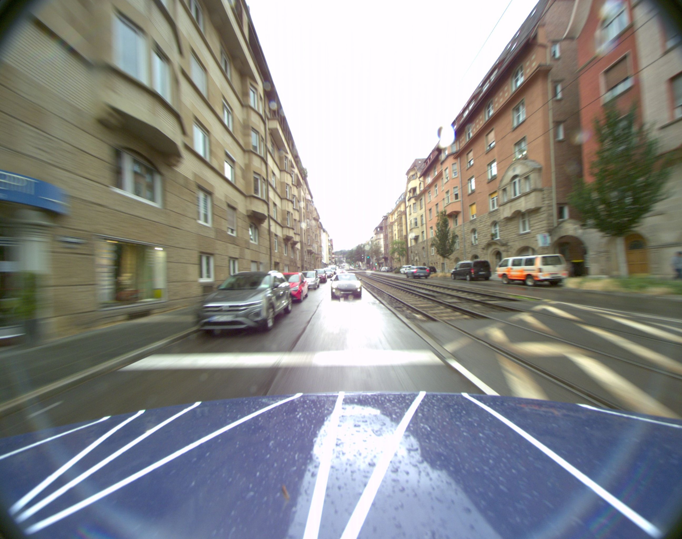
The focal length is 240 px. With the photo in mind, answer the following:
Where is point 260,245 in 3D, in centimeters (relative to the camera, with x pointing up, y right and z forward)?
(217, -662, 1945)

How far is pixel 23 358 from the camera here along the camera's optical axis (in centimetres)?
465

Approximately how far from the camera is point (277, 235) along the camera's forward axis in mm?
24907

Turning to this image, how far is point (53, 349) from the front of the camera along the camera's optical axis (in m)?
5.15

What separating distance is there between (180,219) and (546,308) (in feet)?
45.7

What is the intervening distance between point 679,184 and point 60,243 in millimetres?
23874

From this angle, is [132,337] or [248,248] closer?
[132,337]

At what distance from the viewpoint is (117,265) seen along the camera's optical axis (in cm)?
883

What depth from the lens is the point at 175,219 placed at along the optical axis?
31.3ft

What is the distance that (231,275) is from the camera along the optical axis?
14.5m

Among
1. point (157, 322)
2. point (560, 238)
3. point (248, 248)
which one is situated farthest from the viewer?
point (560, 238)

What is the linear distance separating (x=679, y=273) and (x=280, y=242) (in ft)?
87.2

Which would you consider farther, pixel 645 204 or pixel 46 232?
pixel 645 204

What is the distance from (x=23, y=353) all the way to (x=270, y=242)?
17.8 metres

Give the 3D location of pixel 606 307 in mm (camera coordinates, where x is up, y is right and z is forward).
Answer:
(-1167, 8776, 7966)

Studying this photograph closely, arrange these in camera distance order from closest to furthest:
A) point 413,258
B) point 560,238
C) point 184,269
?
1. point 184,269
2. point 560,238
3. point 413,258

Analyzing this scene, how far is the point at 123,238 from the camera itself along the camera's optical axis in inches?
285

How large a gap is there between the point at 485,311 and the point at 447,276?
67.5 feet

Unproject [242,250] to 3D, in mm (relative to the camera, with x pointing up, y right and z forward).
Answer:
(1464, -6603, 15890)

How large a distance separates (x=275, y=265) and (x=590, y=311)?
76.8 ft

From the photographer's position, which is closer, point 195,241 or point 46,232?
point 46,232

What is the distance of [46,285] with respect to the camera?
535 cm

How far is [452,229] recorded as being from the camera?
116 feet
